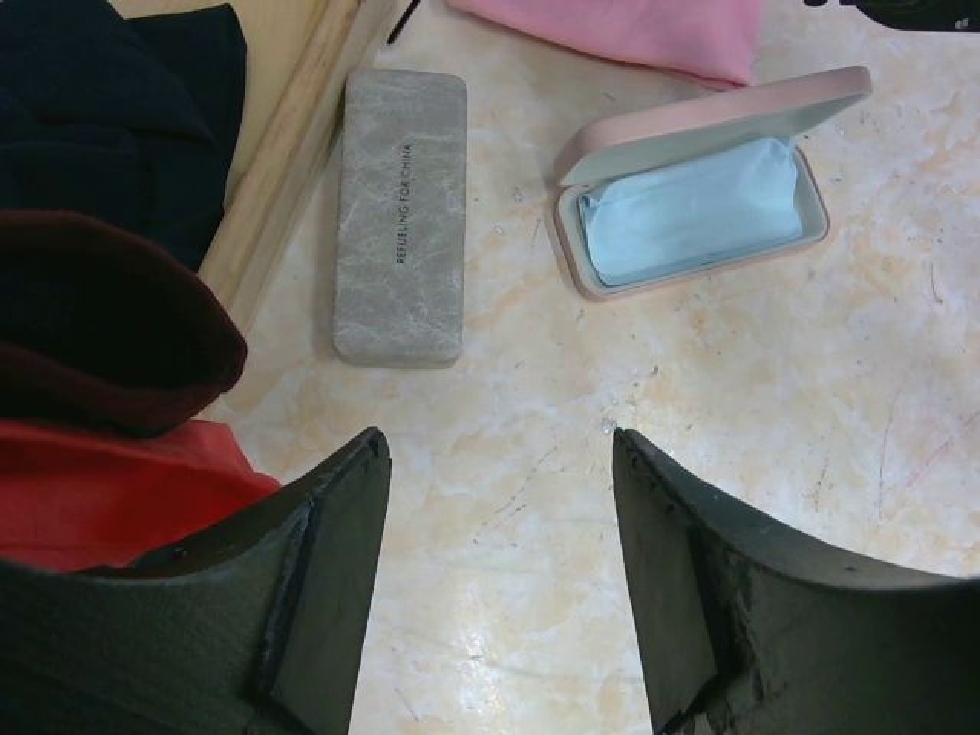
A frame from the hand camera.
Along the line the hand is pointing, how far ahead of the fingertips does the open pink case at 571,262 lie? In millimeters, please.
Roughly 187 millimeters
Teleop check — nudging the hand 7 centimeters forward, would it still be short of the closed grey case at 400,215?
Yes
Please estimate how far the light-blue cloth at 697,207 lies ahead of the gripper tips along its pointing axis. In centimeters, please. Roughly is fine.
Roughly 22 centimeters
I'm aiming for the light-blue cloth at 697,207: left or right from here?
Right
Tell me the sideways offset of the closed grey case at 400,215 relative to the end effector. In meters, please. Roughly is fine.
Left 0.05 meters
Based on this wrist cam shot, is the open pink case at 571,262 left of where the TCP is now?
No
